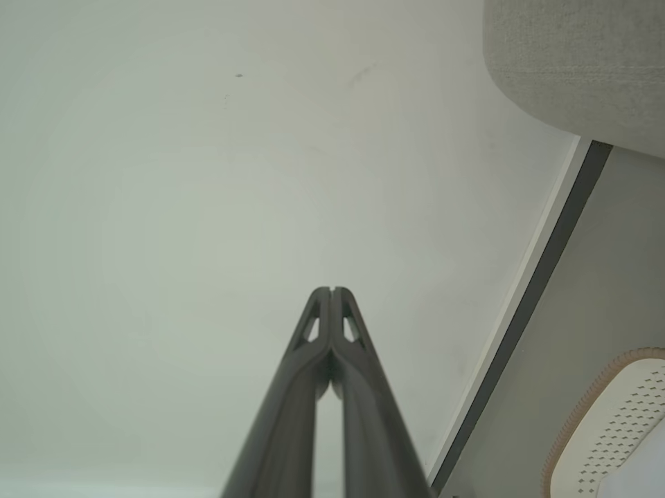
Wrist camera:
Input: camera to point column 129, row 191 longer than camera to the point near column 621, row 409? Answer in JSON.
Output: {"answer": true}
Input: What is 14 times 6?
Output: 84
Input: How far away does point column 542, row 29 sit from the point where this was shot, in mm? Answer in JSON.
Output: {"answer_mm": 255}
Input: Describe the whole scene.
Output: A grey gripper with its fingers closed points at a large, pale, mostly blank surface with a few small scuffs. A dark strip runs diagonally along the surface's edge on the right. Beyond it are a rounded grey fabric item at the top and a cream perforated object with a brown stitched-looking edge at the bottom.
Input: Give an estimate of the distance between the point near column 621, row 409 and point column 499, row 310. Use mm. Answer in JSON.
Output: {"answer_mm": 323}
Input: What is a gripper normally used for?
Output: Grasping and moving objects
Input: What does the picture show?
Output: A closed grey gripper in front of a plain pale surface, with part of a grey fabric item and a cream perforated object at the right.
